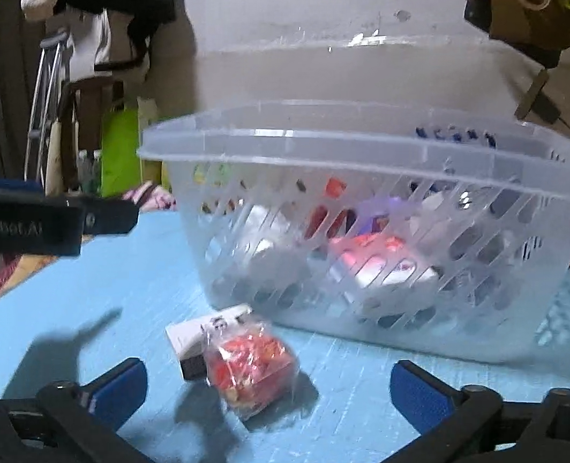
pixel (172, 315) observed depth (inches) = 10.6
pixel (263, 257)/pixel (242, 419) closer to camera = pixel (242, 419)
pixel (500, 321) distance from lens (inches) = 7.7
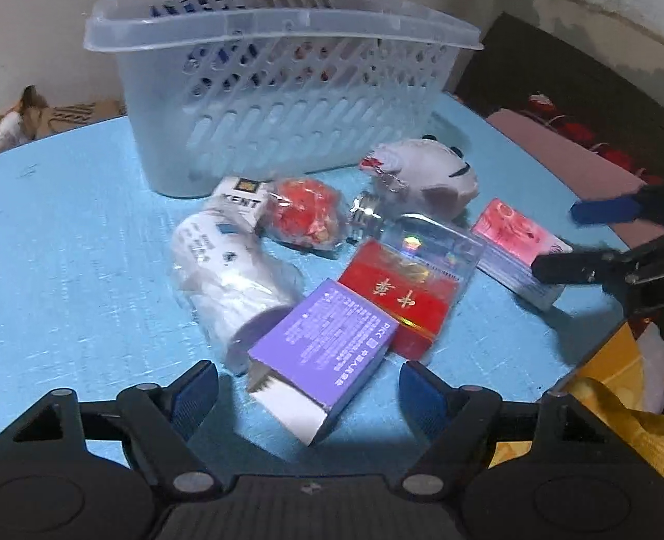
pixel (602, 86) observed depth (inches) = 31.9
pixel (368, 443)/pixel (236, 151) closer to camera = pixel (368, 443)
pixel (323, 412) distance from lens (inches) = 5.2
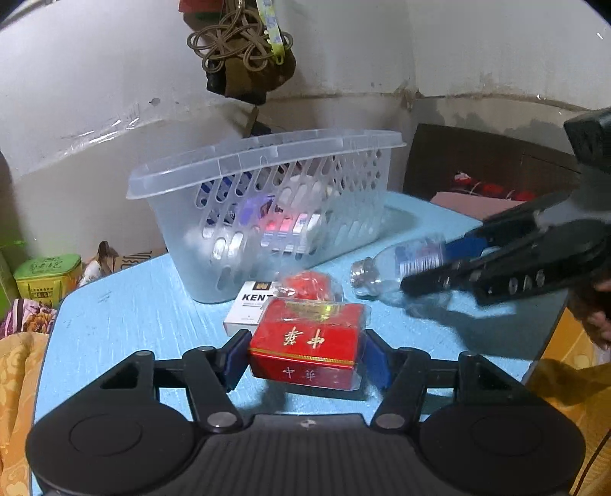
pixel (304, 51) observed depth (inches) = 34.1
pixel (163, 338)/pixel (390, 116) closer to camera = pixel (163, 338)
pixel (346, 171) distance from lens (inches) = 9.9
